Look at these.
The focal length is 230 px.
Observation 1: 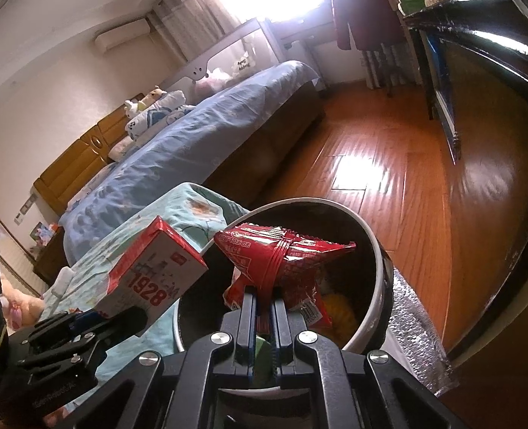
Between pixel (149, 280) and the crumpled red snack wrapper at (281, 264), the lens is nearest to the crumpled red snack wrapper at (281, 264).
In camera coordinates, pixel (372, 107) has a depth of 1.48 m.
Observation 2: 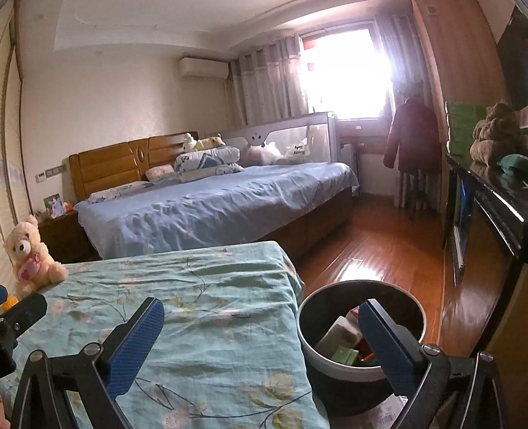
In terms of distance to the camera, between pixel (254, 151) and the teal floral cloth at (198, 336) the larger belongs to pixel (254, 151).
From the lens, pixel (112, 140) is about 2.14 m away.
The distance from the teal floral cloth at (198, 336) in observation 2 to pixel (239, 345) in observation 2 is 0.06 m.
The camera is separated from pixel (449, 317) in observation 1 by 0.30 m.
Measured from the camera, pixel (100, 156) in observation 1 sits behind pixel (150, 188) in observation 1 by 1.38 m.
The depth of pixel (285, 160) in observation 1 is 1.39 m.
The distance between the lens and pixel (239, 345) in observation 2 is 0.26 m.
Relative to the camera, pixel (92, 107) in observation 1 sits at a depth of 1.97 m.
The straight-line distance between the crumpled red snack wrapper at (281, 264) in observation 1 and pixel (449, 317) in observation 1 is 0.42 m.
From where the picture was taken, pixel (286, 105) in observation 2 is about 2.76 m away.
